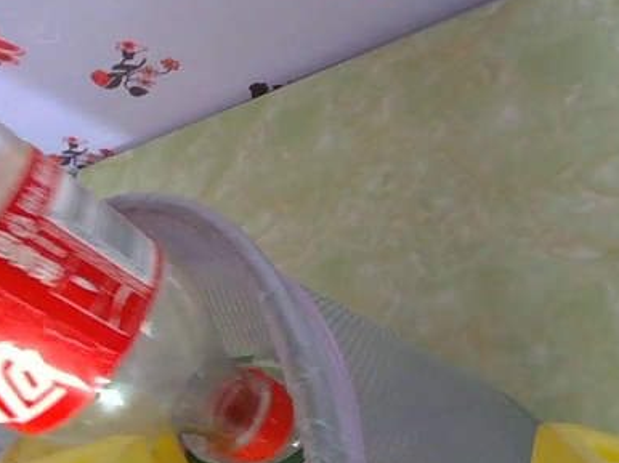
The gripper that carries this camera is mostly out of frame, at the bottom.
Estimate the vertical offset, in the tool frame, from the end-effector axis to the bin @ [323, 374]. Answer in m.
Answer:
Shift 0.034 metres down.
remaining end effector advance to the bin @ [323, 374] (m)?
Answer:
The bin @ [323, 374] is 0.061 metres ahead.
